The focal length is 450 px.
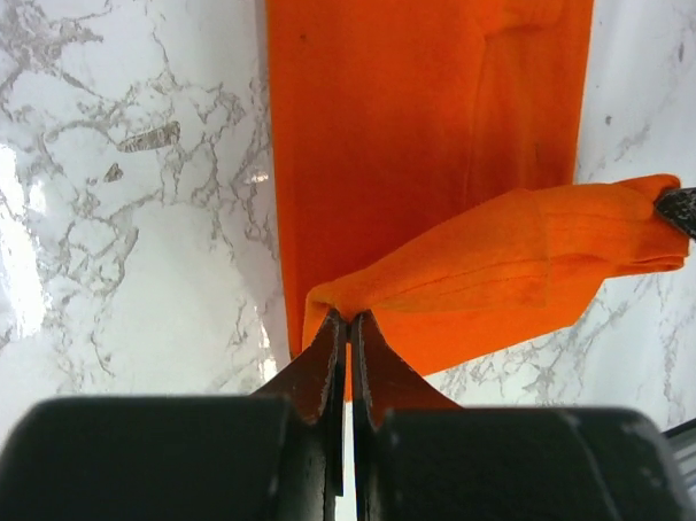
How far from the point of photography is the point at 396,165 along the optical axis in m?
0.231

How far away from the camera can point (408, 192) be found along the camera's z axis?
0.237 m

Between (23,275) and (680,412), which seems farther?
(680,412)

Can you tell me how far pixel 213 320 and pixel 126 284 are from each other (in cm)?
4.3

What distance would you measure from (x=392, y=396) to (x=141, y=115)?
0.166 metres

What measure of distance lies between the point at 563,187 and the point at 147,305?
0.654 ft

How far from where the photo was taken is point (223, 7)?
0.188 meters

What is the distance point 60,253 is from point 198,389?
0.092 metres

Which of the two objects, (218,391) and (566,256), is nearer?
(566,256)

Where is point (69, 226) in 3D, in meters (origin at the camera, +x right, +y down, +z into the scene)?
(-0.116, -0.014, 0.187)

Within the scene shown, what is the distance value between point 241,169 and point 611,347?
34.2 centimetres

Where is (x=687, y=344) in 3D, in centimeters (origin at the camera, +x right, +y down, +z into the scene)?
(33.3, 8.3, 43.2)

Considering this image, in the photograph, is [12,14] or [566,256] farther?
[566,256]

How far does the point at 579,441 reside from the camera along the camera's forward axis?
3.1cm

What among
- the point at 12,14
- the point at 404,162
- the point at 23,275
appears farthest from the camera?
the point at 404,162

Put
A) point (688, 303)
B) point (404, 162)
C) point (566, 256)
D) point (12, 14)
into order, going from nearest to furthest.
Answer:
point (12, 14) < point (566, 256) < point (404, 162) < point (688, 303)

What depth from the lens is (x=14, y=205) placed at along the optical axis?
6.97 inches

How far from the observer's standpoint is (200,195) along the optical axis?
0.673ft

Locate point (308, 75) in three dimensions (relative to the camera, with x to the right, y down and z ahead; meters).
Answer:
(-0.018, -0.084, 0.203)

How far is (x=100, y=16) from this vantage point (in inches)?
6.76

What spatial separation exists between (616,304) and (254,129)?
32.1 centimetres

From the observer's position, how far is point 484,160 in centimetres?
25.5

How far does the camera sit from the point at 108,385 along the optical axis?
0.211 m
